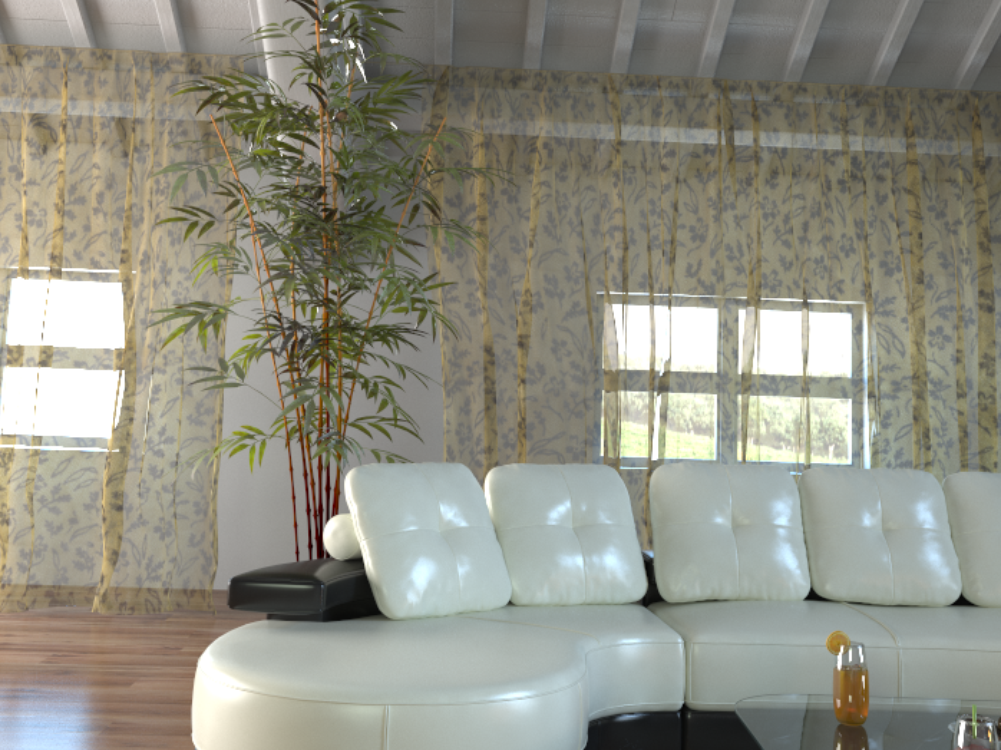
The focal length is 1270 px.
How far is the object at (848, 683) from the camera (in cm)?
270.8
